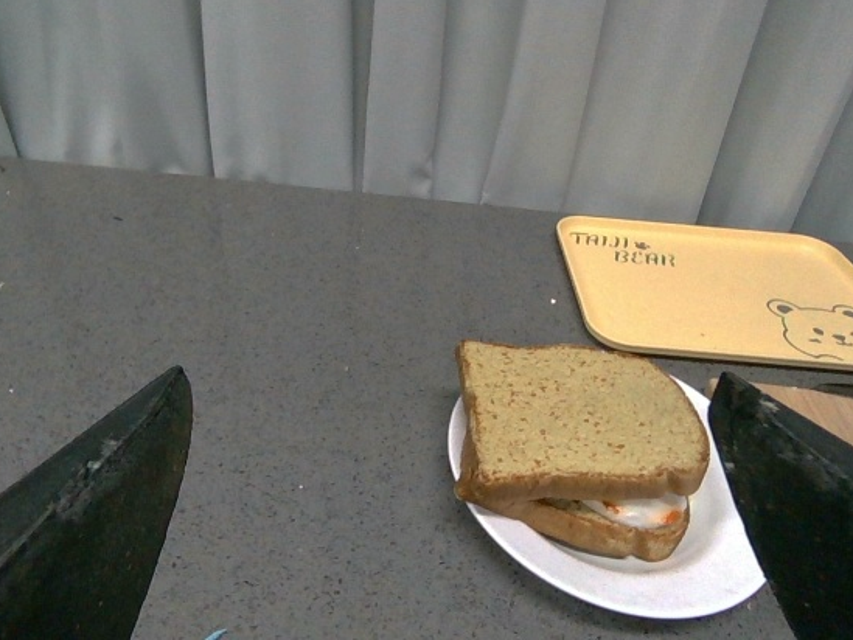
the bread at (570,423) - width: 13.5 centimeters
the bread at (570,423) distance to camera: 36.4 centimeters
